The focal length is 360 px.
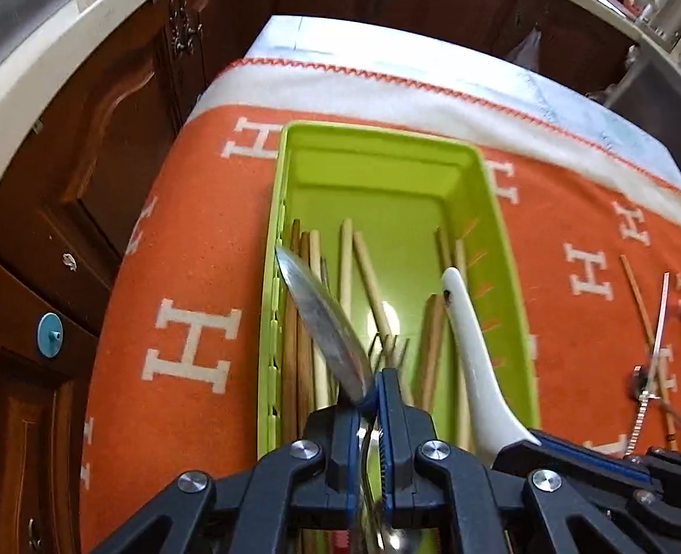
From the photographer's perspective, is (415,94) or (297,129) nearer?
(297,129)

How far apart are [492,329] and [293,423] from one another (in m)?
0.110

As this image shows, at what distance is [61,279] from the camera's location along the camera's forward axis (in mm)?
241

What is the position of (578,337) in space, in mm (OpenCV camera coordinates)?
(164, 41, 205)

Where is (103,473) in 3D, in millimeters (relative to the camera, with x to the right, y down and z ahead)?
(-129, 102, 139)

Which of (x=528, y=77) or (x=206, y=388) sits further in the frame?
(x=528, y=77)

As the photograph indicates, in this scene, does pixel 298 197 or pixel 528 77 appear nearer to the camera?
pixel 298 197

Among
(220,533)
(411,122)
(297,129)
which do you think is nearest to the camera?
(220,533)

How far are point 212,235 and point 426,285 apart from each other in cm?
12.9

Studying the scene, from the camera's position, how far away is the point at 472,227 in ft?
0.652

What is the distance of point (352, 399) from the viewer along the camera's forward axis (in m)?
0.099

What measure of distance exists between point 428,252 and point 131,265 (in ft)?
0.613

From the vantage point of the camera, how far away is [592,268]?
23.4 centimetres

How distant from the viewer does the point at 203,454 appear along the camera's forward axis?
14.8 cm

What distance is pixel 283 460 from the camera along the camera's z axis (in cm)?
7.6

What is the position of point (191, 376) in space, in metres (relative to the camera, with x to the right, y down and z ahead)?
(-0.076, 0.049, 0.164)

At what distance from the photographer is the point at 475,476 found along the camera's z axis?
0.068 m

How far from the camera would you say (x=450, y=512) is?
0.059 metres

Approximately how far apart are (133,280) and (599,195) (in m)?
0.394

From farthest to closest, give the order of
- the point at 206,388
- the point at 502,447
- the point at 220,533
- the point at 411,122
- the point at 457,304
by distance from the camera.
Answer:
the point at 411,122
the point at 206,388
the point at 457,304
the point at 502,447
the point at 220,533

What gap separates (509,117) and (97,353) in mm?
396

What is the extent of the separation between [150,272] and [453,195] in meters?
0.194

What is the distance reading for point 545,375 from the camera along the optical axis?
7.48 inches
